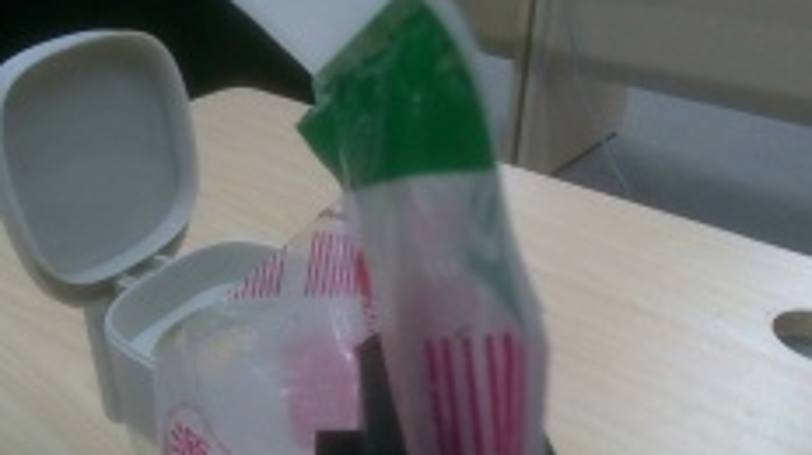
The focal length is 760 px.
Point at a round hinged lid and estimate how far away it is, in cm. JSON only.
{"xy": [85, 103], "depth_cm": 23.5}
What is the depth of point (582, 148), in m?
2.168
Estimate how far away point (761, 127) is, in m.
2.344
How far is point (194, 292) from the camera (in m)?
0.274
